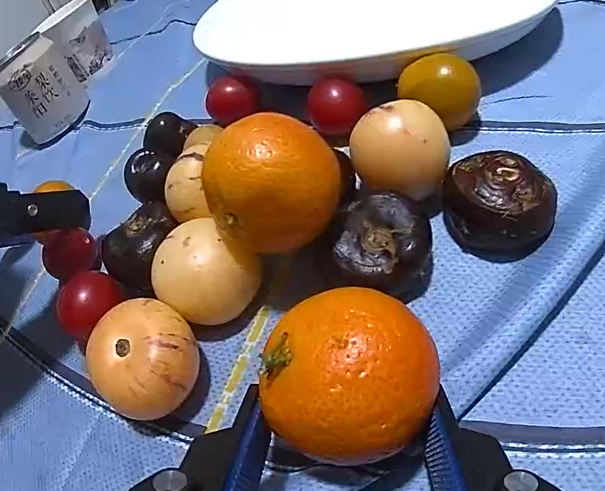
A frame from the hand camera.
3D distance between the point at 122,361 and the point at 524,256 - 5.6 inches
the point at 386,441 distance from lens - 3.6 inches
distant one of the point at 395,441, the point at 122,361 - The point at 122,361
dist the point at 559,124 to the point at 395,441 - 6.7 inches
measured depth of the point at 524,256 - 5.8 inches
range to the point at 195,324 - 6.9 inches
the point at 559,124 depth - 7.2 inches
